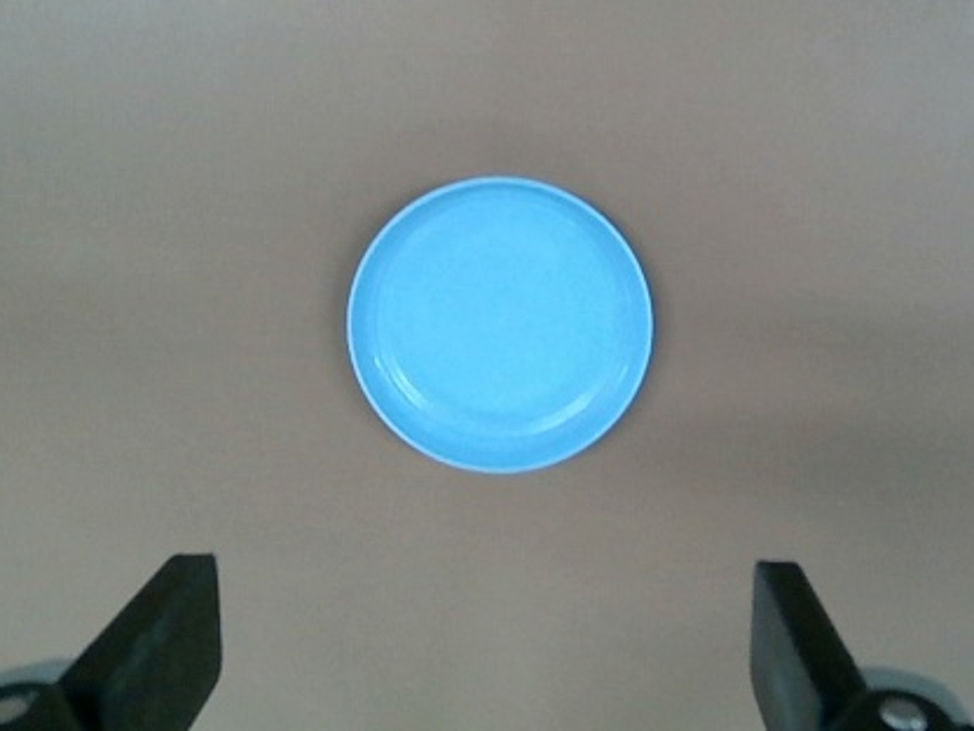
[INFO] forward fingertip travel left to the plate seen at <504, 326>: 441 mm
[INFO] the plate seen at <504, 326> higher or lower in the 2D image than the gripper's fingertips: higher
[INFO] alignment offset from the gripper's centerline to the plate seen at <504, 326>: 18 mm left, 45 mm down
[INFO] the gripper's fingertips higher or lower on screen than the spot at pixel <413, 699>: higher
